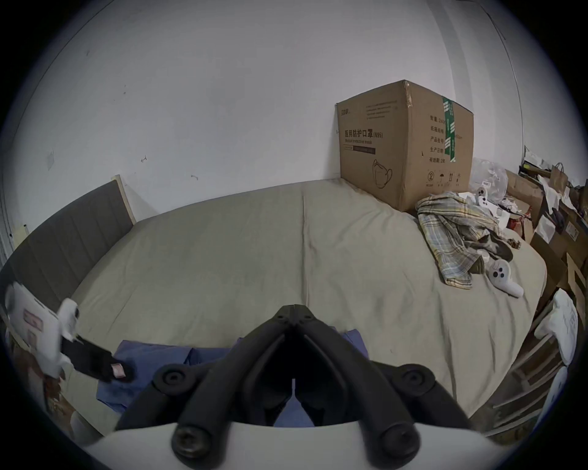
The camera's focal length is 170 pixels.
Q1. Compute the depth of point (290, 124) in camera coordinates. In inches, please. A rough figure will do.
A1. 35 inches

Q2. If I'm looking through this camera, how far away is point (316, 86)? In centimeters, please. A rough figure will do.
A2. 78 centimeters

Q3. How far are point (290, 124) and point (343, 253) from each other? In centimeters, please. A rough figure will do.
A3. 85 centimeters

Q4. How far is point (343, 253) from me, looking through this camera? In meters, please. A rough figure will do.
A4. 0.41 meters

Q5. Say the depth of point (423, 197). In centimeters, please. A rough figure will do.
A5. 57 centimeters

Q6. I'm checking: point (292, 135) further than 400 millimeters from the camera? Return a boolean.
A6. true

